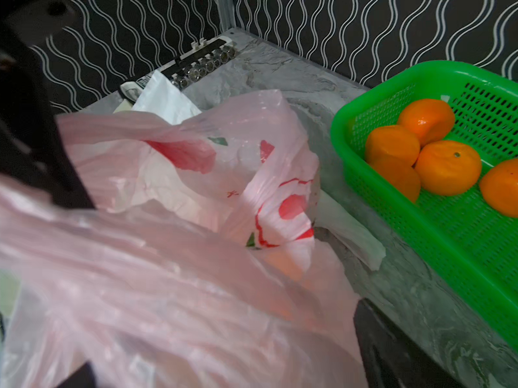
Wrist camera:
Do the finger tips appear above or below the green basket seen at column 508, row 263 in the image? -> Below.
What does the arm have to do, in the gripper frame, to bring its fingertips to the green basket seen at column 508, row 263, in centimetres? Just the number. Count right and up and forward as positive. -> (31.8, -11.6, 15.1)
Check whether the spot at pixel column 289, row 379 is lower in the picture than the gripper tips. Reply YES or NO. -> YES.
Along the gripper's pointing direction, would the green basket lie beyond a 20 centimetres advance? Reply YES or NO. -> NO.
